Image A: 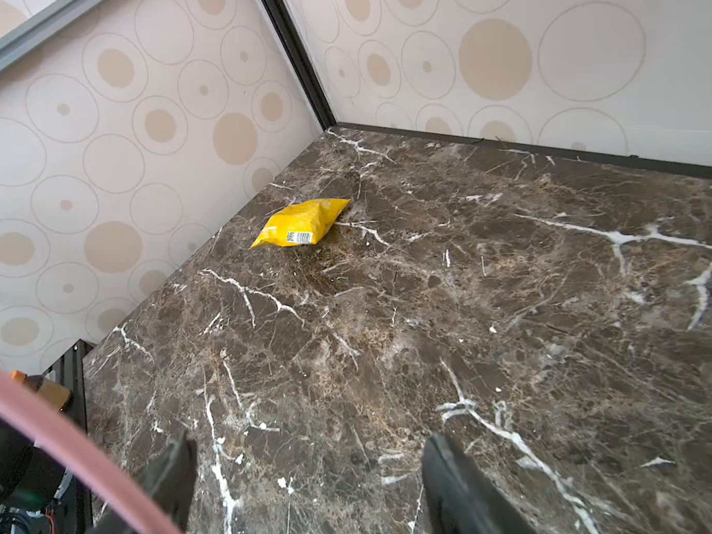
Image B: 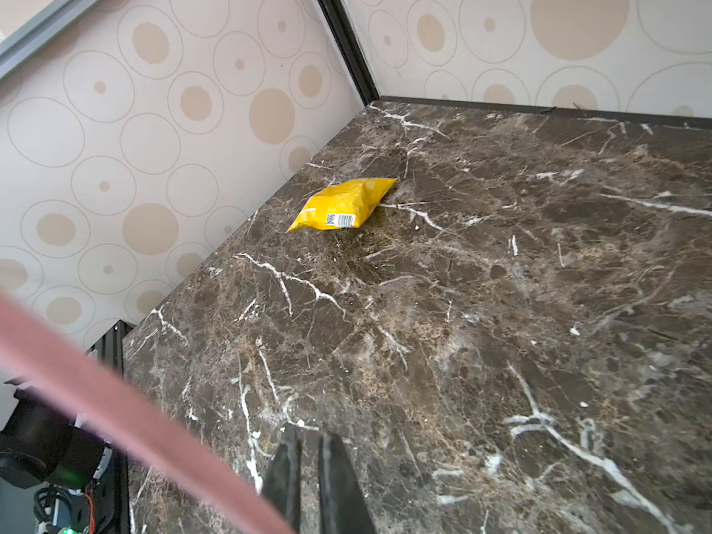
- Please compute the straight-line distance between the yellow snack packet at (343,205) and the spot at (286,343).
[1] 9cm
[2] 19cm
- [2]
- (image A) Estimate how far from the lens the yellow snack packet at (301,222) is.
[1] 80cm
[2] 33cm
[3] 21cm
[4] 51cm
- [4]
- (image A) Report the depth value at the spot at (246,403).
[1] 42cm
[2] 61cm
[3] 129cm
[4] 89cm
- [1]
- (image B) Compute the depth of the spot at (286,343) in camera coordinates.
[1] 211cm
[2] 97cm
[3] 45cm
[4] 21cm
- [3]
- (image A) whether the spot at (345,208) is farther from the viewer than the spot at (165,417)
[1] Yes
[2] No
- [1]
